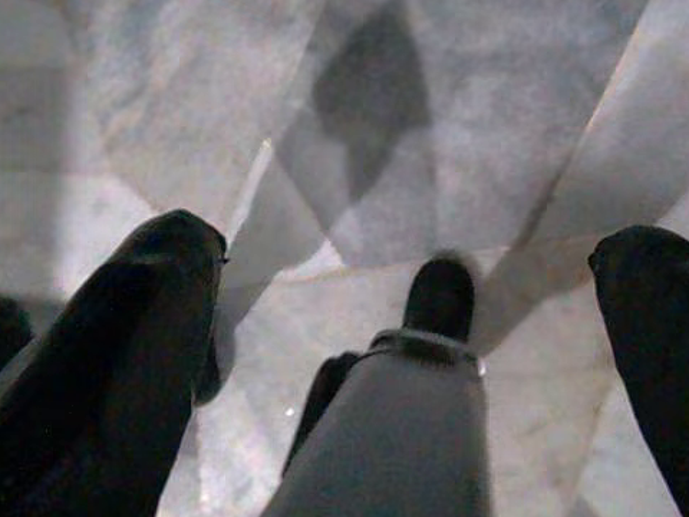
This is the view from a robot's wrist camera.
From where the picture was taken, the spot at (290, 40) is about 24.3 inches away.
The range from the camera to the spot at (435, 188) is 23.6 inches.
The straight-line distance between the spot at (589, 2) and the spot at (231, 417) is 22.6 inches.
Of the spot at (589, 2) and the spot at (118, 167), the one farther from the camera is the spot at (118, 167).
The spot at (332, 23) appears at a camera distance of 23.9 inches.
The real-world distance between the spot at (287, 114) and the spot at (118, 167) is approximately 8.2 inches.
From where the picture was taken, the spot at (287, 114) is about 24.6 inches away.
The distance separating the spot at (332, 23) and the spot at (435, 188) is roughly 8.1 inches.
